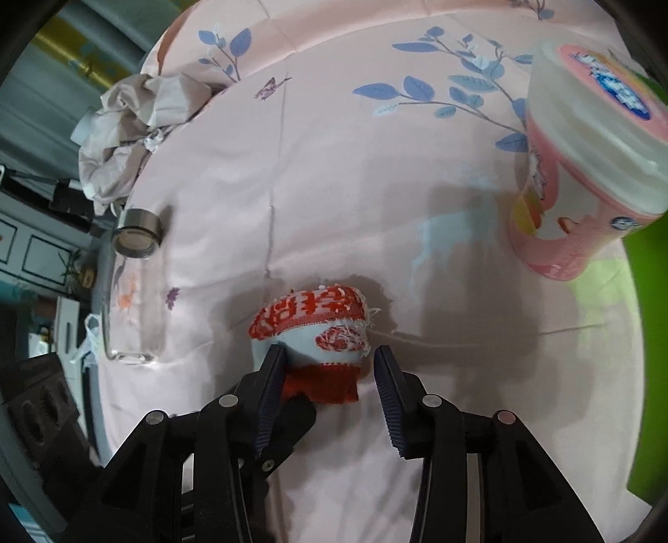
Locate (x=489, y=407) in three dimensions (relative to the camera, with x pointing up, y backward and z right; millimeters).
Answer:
(-65, -96, 76)

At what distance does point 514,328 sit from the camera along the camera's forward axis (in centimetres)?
10.3

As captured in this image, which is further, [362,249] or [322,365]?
[362,249]

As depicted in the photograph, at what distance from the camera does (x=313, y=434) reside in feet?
0.41

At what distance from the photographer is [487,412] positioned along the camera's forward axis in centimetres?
9.6

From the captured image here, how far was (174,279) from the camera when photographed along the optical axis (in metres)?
0.22

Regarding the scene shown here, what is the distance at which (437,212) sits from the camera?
5.44 inches

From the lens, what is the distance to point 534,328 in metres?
0.10

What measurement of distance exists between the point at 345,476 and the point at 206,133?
404 mm

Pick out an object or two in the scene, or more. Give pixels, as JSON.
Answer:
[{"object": "crumpled grey cloth", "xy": [133, 120]}]

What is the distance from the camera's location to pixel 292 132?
0.21 m

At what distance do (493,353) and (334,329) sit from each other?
0.08 metres

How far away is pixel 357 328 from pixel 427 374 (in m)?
0.04

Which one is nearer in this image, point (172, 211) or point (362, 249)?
point (362, 249)

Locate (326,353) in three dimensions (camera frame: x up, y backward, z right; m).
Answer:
(-0.034, -0.103, -0.003)

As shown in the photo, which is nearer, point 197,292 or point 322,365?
point 322,365

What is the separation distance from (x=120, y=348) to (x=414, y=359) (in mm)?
340

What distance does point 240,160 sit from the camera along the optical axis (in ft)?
0.76
